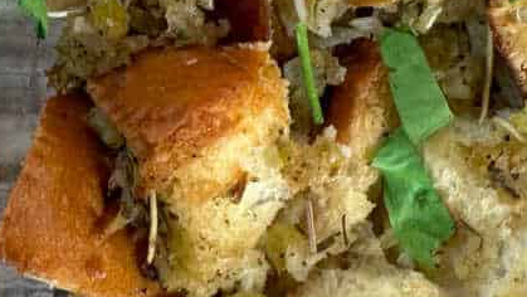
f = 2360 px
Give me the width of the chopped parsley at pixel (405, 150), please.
Somewhere near 1.0 cm.
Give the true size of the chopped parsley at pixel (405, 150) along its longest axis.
Maybe 3.0 cm.
